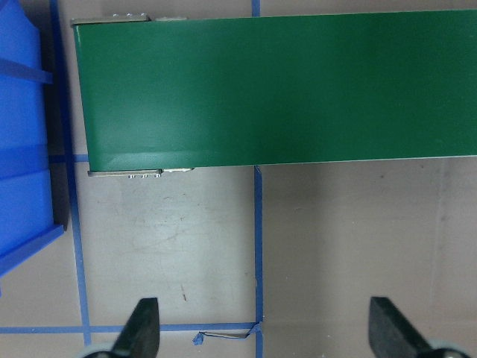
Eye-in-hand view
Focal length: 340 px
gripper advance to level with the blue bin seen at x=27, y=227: 22.0 cm
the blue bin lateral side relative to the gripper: left
